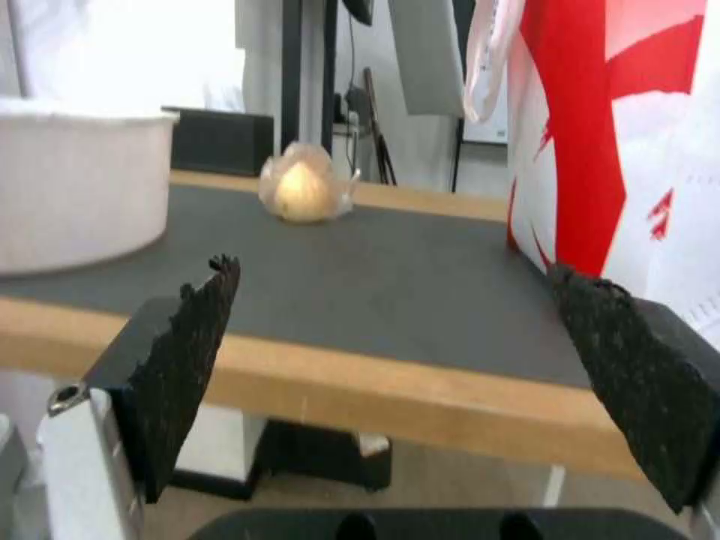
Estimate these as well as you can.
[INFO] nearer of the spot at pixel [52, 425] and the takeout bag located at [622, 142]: spot at pixel [52, 425]
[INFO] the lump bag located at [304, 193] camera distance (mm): 469
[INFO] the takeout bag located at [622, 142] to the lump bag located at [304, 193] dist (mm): 337
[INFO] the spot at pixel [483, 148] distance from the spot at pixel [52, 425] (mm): 3083
